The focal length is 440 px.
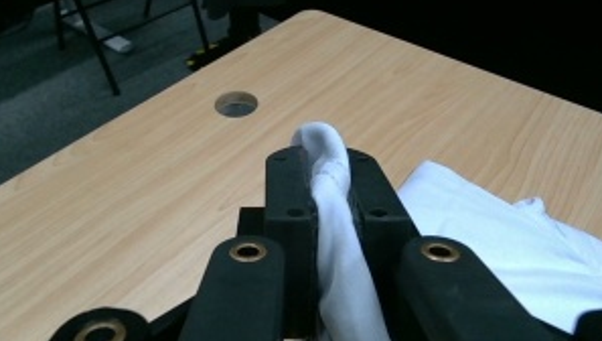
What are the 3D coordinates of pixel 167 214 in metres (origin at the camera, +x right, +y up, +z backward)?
(-0.120, -0.039, -0.388)

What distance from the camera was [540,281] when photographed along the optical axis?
315 mm

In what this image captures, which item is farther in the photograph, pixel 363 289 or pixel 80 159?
pixel 80 159

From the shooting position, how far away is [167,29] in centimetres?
197.7

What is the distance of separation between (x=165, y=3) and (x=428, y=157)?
2032mm

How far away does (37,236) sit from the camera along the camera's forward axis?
0.366 m

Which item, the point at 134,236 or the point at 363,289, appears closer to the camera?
the point at 363,289

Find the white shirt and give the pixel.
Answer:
(329, 191)

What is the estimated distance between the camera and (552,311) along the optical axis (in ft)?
0.977

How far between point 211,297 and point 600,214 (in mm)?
442

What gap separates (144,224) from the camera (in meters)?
0.379

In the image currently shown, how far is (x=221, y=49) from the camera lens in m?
1.779

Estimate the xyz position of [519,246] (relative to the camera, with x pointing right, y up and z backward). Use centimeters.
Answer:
(16.6, -5.8, -33.9)

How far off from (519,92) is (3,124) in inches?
63.65

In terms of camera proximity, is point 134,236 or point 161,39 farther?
point 161,39

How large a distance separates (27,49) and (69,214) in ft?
6.021

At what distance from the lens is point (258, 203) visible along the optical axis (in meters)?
0.400

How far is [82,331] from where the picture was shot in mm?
58
